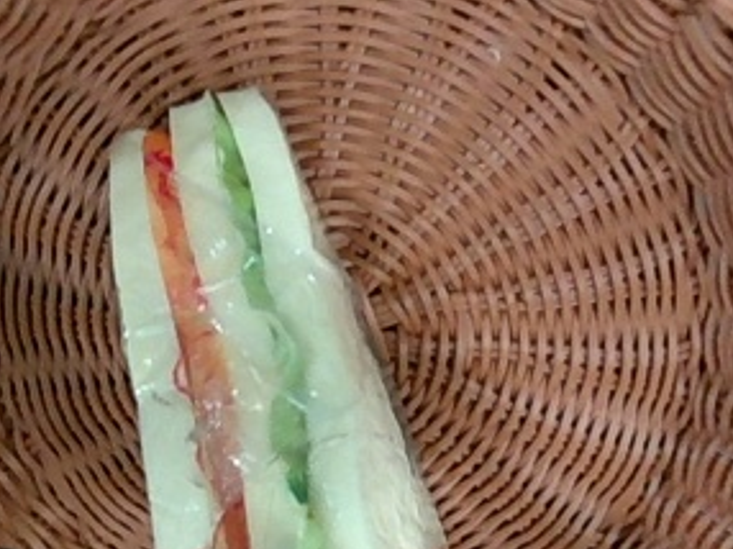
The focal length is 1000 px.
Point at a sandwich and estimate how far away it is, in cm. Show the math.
Pixel: (260, 383)
Edges: (138, 420), (384, 382)
Apparent size = sqrt((384 - 138)^2 + (420 - 382)^2) = 249 px
True size ≈ 5.6 cm
Depth = focal length * true size / apparent size = 1000 * 5.6 / 249 = 22.5 cm
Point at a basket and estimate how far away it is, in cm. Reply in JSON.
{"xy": [670, 134], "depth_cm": 27.3}
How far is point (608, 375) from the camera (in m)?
0.285
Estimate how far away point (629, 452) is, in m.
0.292
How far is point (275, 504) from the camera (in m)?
0.202
